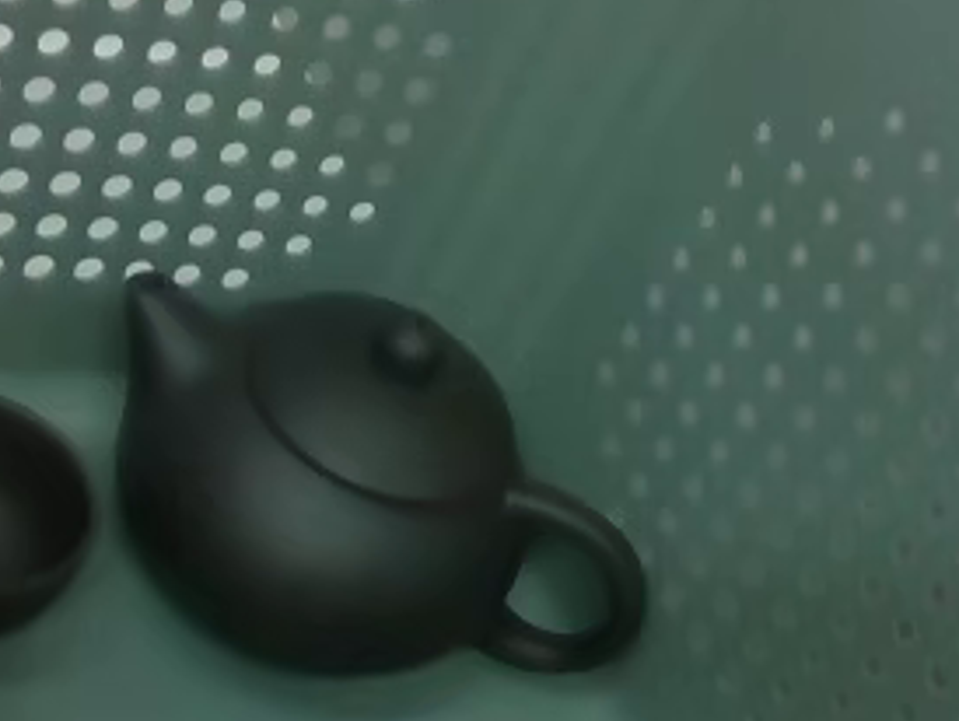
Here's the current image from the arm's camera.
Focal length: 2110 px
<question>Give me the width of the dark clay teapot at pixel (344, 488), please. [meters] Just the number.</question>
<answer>0.081</answer>
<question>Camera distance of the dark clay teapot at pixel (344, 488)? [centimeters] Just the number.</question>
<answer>37.5</answer>
